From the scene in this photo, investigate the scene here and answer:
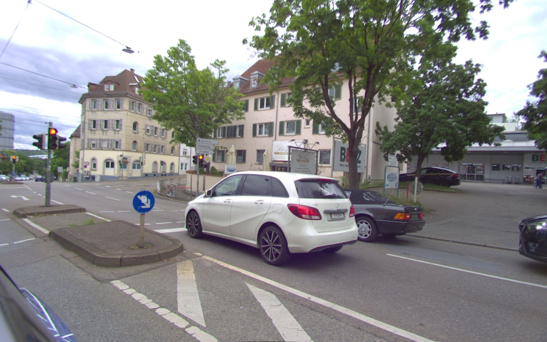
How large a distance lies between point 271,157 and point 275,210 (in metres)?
25.8

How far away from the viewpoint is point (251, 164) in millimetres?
32400

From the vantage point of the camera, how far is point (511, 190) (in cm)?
2415

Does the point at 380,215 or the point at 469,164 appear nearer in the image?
the point at 380,215

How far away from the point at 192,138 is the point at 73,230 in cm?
1633

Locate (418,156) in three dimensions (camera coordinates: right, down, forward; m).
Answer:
(11.60, -1.00, 22.18)

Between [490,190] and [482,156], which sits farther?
[482,156]

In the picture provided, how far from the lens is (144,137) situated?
1917 inches

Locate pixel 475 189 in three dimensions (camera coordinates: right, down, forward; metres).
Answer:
(17.76, 1.64, 24.44)

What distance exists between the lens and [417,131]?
72.7 feet

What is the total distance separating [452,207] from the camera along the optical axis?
1329cm

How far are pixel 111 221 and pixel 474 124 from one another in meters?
21.8

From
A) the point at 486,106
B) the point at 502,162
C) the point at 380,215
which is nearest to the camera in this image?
the point at 380,215

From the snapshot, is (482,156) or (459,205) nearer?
(459,205)

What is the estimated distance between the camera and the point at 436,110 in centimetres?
2027

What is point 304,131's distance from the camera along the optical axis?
27.8m

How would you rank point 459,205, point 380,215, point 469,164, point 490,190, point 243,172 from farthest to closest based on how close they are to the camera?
point 469,164 > point 243,172 > point 490,190 > point 459,205 > point 380,215

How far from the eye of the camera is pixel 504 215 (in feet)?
37.3

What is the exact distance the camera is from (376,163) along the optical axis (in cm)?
2405

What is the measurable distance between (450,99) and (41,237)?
2310 centimetres

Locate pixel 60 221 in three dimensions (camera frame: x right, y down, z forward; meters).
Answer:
(-7.37, 1.75, 10.02)

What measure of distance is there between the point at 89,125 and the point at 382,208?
51.4 metres

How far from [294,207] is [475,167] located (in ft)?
182
